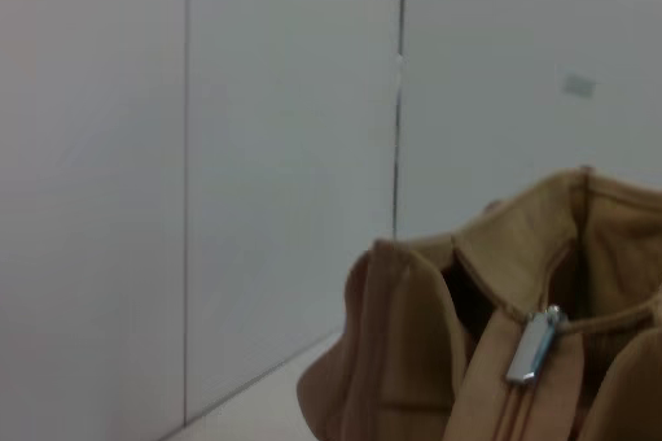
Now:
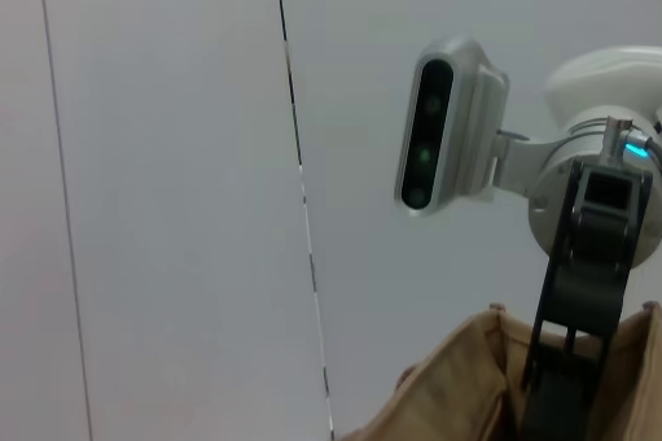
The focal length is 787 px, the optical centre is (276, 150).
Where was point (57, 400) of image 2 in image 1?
[162, 207]
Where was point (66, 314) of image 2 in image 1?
[176, 134]
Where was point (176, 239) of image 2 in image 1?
[277, 86]
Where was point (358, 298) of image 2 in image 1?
[436, 174]
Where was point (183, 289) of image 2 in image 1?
[277, 134]
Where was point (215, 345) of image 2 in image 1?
[300, 191]
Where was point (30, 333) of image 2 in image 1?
[145, 145]
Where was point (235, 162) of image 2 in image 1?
[338, 24]
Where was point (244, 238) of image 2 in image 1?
[337, 98]
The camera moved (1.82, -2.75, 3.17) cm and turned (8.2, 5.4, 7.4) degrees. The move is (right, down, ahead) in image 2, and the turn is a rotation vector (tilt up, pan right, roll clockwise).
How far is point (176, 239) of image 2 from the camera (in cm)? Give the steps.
Same point in image 1: (277, 86)
Lens distortion: small
With the camera's turn undone = (277, 86) rotated by (-8.2, -5.4, -7.4) degrees = (202, 204)
Parallax in y = 204 - 239 = -35 px
Pixels from centre = 204 - 150 = 54 px
Depth = (focal length * move down - pixels from centre * move ahead) / parallax = (787 * (-2.75) - 54 * 3.17) / (-35) = (-2164.25 - 171.18) / (-35) = -2335.43 / (-35) = 66.7 cm
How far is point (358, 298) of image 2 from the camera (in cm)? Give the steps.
Same point in image 1: (436, 174)
Lens distortion: small
With the camera's turn undone = (436, 174) rotated by (-8.2, -5.4, -7.4) degrees = (371, 270)
Parallax in y = 270 - 298 = -28 px
Pixels from centre = 270 - 150 = 120 px
Depth = (focal length * move down - pixels from centre * move ahead) / parallax = (787 * (-2.75) - 120 * 3.17) / (-28) = (-2164.25 - 380.4) / (-28) = -2544.65 / (-28) = 90.9 cm
